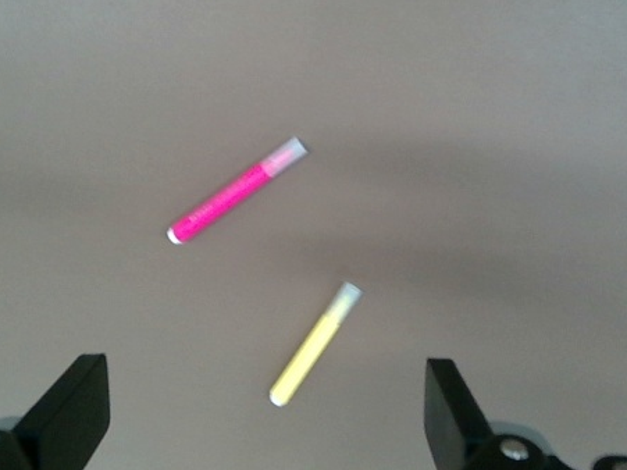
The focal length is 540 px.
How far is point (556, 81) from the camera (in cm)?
43.1
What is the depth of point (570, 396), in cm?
50.5
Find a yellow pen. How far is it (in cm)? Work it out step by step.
Location: (313, 342)
Edges: (273, 404), (355, 286)
Size in pixels = √((355 − 273)² + (404 − 286)²) = 144 px
Actual size ≈ 13.4 cm
Distance = focal length × actual size ÷ size in pixels = 540 × 13.4 ÷ 144 = 50.2 cm
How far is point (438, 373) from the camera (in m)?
0.136
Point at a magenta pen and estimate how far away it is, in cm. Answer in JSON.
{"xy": [237, 192], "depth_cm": 43.6}
